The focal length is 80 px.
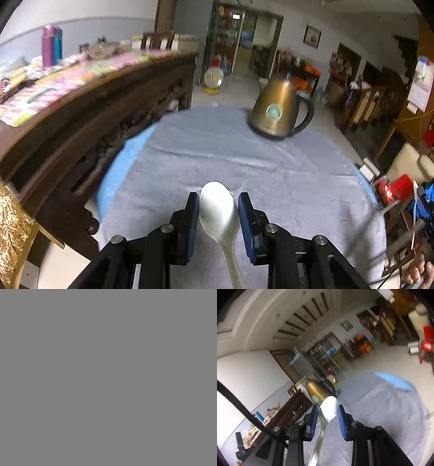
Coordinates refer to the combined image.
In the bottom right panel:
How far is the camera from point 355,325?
350.1 cm

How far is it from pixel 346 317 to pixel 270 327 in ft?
12.65

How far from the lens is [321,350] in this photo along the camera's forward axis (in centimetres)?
450.3

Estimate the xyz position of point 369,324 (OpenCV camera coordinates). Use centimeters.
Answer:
(235.0, -336.9, 328.3)

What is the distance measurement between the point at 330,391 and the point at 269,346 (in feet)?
10.04

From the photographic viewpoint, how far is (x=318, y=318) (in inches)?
119.06

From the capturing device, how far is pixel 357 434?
0.214ft

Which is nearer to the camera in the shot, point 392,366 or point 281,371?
point 392,366

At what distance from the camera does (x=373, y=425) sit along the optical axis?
0.22 m

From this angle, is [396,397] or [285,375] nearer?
[396,397]

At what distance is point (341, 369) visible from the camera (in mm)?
4211

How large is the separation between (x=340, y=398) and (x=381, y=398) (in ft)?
0.95

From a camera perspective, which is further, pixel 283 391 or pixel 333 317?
pixel 333 317

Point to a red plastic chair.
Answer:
(427,339)

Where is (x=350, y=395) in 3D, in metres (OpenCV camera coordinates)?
(0.137, 0.064, 0.480)

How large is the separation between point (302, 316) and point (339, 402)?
3.28m

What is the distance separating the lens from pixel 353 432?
0.07 meters

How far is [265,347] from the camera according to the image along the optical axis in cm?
212.1
